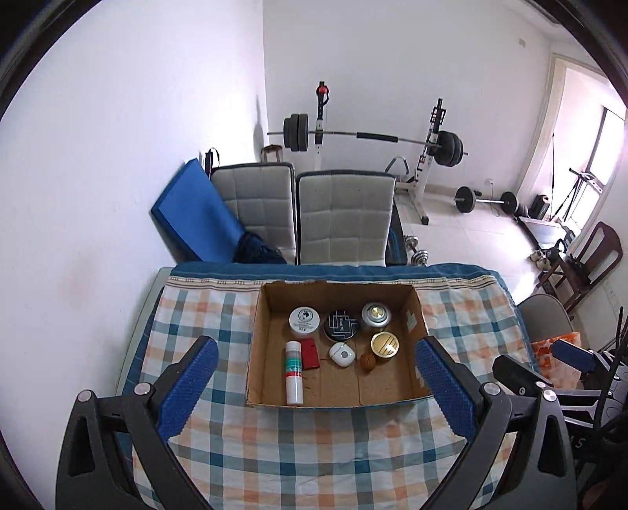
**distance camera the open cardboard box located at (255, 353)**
41.9 centimetres

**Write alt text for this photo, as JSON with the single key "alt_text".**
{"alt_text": "Robot gripper over a table with a plaid cloth and a shallow cardboard box holding small round containers and other items, with gym weights in the background."}

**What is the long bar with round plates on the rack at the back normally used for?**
It is used for lifting weights to build strength.

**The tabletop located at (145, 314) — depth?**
56.5 centimetres

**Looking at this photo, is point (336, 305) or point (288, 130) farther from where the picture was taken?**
Point (288, 130)

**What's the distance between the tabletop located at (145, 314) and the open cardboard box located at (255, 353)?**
40.8 centimetres

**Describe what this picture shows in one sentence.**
Two gripper jaws with blue pads reach toward an open cardboard box of small items on a checked tablecloth, with chairs and weightlifting equipment in the room behind.

